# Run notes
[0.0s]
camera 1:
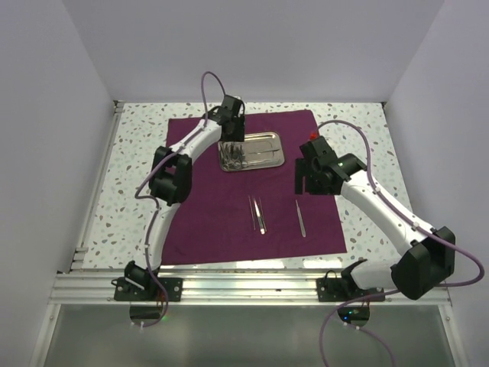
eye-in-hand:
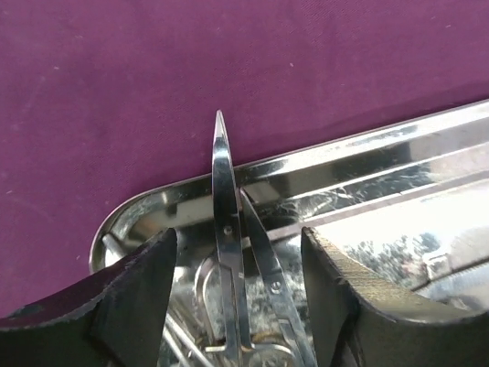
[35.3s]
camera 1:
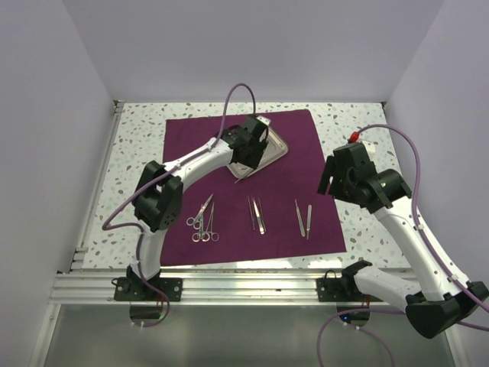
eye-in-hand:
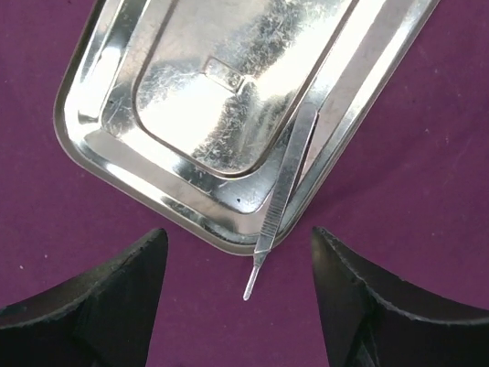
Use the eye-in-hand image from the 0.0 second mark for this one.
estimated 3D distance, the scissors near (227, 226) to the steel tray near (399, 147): 8.5 centimeters.
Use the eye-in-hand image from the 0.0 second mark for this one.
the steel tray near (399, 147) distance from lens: 15.7 centimeters.
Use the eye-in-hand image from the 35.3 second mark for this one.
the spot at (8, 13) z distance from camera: 22.8 centimeters.
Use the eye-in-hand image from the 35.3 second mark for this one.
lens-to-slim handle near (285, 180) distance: 22.0 centimeters.
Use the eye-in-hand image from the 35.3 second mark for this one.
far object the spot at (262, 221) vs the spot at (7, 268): The spot at (7, 268).
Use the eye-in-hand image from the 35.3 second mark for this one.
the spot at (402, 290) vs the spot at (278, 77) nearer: The spot at (402, 290).
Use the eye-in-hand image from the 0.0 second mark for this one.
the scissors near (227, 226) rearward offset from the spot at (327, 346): 5.6 centimeters.
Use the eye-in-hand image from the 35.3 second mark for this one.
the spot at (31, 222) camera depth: 26.0 centimeters.
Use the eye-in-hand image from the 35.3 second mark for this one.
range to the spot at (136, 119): 22.8 centimeters.
